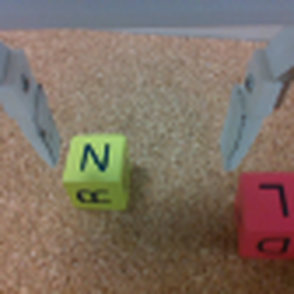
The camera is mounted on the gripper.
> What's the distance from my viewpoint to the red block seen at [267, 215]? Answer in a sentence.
From the lens, the red block seen at [267, 215] is about 19.5 centimeters away.
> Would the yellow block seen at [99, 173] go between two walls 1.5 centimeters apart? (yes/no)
no
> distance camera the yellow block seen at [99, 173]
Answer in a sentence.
The yellow block seen at [99, 173] sits 21.7 centimeters from the camera.
